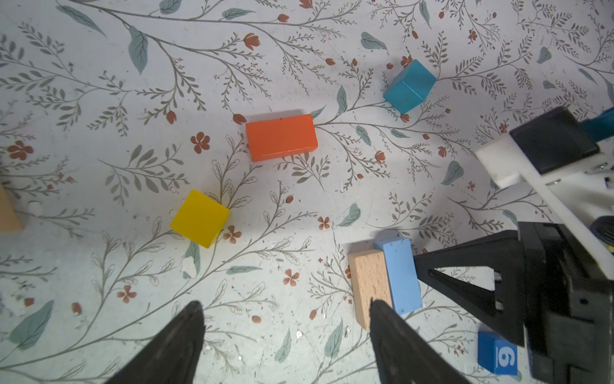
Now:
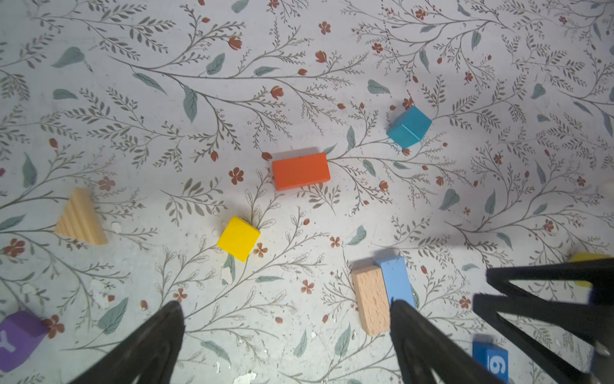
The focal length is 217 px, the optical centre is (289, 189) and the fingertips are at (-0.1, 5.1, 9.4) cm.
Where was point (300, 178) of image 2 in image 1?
[281, 146]
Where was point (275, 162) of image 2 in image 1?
[249, 126]
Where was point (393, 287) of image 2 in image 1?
[393, 274]
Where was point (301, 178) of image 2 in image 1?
[282, 145]
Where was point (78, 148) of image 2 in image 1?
out of view
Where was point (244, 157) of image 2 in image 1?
[211, 120]
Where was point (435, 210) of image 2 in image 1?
[437, 185]
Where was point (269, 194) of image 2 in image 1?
[242, 166]
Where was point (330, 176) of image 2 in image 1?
[317, 144]
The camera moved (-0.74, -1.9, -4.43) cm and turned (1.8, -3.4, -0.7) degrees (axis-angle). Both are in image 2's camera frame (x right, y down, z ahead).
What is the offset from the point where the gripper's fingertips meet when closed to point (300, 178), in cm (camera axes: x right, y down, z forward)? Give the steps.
Match in image 1: (281, 146)
Lens distortion: small
With the camera's turn undone = (281, 146) rotated by (-1.8, 3.4, 0.7) degrees = (294, 153)
Parallax in y = 153 − 178 = -25 px
Pixels from centre = 153 − 189 = -36 px
Depth = (focal length × move down − pixels from centre × move ahead) / parallax = (217 × (-1.9) − (-36) × (-4.43)) / (-25) = (-412.3 − 159.48) / (-25) = -571.78 / (-25) = 22.9 cm
Right of the camera = (x − centre x) × depth / focal length = (300 − 289) × 22.9 / 217 = 1.2 cm
Down from the camera = (y − centre y) × depth / focal length = (178 − 189) × 22.9 / 217 = -1.2 cm
From the fingertips = (right, down, depth) − fingertips = (1.2, -1.2, 22.9) − (-0.1, 5.1, 9.4) = (1.3, -6.3, 13.5) cm
Between the fingers? no
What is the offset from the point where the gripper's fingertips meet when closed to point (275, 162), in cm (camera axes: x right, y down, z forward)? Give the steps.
Match in image 1: (249, 126)
Lens distortion: small
With the camera's turn undone = (249, 126) rotated by (-1.8, 3.4, 0.7) degrees = (263, 133)
Parallax in y = 133 − 162 = -29 px
Pixels from centre = 133 − 189 = -56 px
Depth = (focal length × move down − pixels from centre × move ahead) / parallax = (217 × (-1.9) − (-56) × (-4.43)) / (-29) = (-412.3 − 248.08) / (-29) = -660.38 / (-29) = 22.8 cm
Right of the camera = (x − centre x) × depth / focal length = (275 − 289) × 22.8 / 217 = -1.5 cm
Down from the camera = (y − centre y) × depth / focal length = (162 − 189) × 22.8 / 217 = -2.8 cm
From the fingertips = (right, down, depth) − fingertips = (-1.5, -2.8, 22.8) − (-0.1, 5.1, 9.4) = (-1.4, -7.9, 13.4) cm
Between the fingers? no
